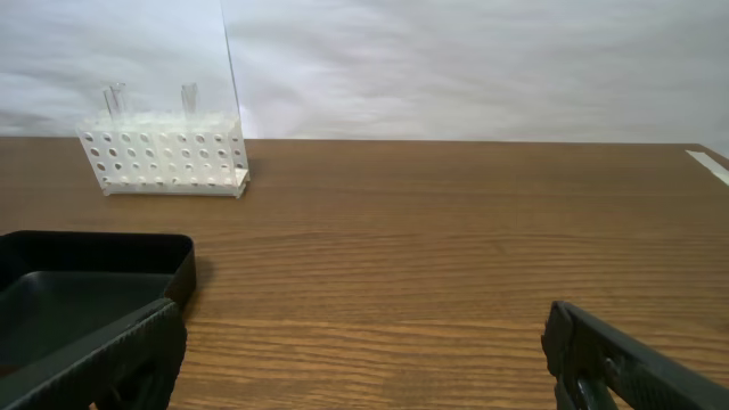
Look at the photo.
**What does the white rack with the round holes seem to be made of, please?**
It seems to be made of white plastic.

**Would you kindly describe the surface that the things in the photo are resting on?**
They are resting on a brown tabletop with a wood grain.

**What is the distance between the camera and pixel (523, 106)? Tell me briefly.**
Close to 592 millimetres.

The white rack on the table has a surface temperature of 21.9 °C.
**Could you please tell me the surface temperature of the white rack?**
21.9 °C

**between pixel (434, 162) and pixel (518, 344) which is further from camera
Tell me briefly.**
Pixel (434, 162), by depth.

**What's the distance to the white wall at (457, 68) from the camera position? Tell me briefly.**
Estimated at 563 millimetres.

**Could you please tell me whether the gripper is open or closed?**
The gripper is open, with its two jaws spread wide apart.

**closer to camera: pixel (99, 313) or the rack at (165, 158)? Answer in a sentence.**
It looks like pixel (99, 313) is nearer.

